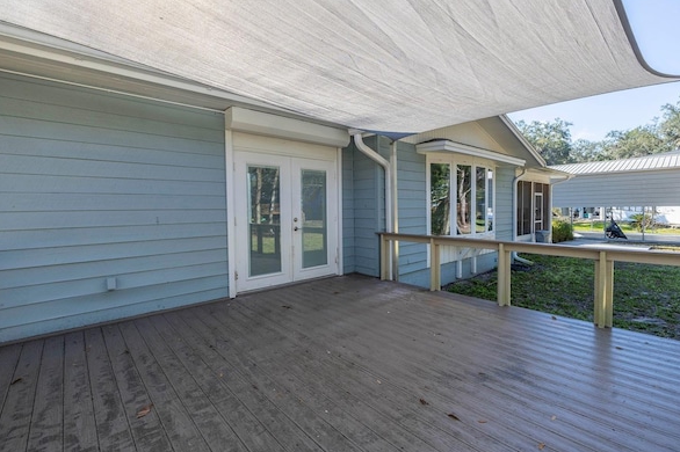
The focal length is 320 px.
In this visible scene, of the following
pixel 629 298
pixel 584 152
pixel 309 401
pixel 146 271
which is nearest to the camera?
pixel 309 401

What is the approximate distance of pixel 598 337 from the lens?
289 centimetres

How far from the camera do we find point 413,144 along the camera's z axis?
5727mm

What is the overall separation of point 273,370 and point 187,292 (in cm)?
210

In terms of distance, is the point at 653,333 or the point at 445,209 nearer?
the point at 653,333

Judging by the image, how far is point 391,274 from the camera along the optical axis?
17.2ft

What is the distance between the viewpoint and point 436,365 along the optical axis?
248 centimetres

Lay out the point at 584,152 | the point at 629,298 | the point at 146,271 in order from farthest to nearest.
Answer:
the point at 584,152, the point at 629,298, the point at 146,271

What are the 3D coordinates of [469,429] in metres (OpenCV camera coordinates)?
(0.71, 1.12, 1.74)

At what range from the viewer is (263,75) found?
7.23 ft

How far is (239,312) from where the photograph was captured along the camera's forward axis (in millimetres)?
3797

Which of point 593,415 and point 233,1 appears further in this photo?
point 593,415

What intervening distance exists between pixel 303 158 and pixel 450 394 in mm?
3839

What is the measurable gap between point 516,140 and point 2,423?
8733 mm

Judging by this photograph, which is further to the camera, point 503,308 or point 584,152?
point 584,152

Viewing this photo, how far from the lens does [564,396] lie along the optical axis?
2.00m

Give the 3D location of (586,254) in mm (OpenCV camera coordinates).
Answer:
(2505, 288, 3154)

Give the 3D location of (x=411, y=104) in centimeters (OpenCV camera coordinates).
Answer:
(62, -105, 272)

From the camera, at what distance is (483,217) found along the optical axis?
23.8ft

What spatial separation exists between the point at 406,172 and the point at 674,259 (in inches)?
144

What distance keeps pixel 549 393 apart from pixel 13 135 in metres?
4.82

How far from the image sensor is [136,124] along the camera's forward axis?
355 cm

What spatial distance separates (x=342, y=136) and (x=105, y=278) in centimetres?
360
